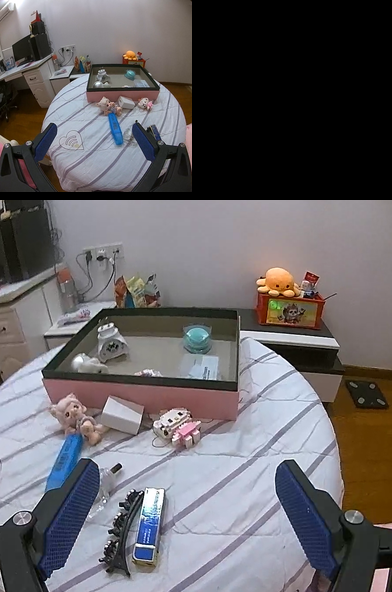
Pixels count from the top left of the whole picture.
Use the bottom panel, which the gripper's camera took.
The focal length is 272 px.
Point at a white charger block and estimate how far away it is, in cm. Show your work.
Location: (122, 420)
Opposite edges: (102, 409), (141, 422)
Size in pixels = sqrt((141 - 102)^2 + (422 - 409)^2) = 41 px
True size ≈ 5.1 cm
Depth = focal length * true size / size in pixels = 272 * 5.1 / 41 = 33.8 cm
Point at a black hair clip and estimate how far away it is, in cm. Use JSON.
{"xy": [119, 536], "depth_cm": 21.9}
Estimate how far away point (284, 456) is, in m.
0.292
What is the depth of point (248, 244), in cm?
122.0
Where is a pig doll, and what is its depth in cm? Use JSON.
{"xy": [74, 417], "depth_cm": 31.4}
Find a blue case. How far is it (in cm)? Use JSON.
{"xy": [63, 463], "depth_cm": 28.1}
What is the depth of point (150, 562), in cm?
19.8
